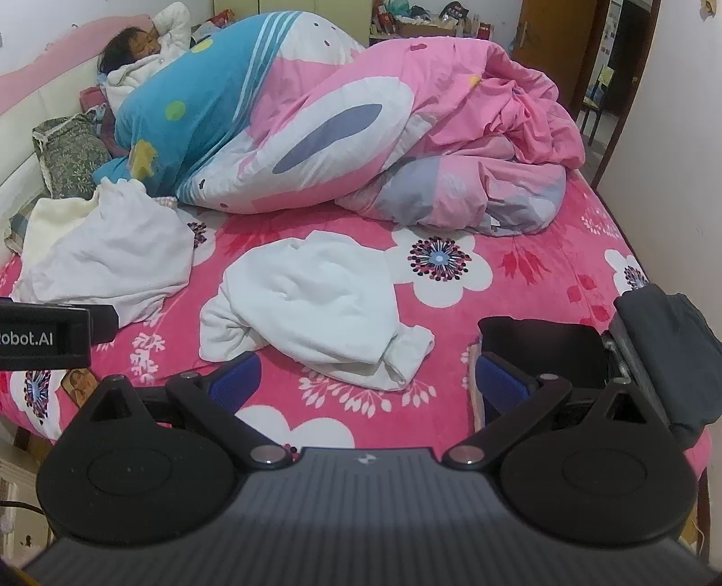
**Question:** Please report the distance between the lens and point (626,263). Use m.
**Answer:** 0.742

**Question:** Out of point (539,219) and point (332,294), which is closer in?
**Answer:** point (332,294)

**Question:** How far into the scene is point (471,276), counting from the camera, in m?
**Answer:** 0.670

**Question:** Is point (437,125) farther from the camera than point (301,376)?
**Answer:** Yes

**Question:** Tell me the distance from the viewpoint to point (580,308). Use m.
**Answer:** 0.633

